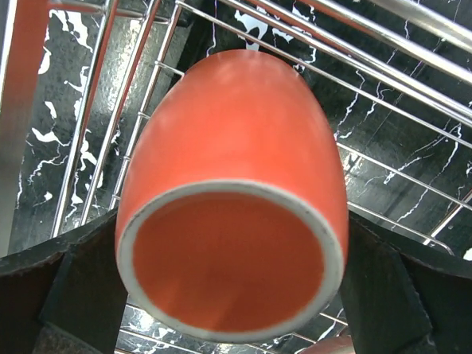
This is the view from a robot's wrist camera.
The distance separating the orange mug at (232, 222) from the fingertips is 3 in.
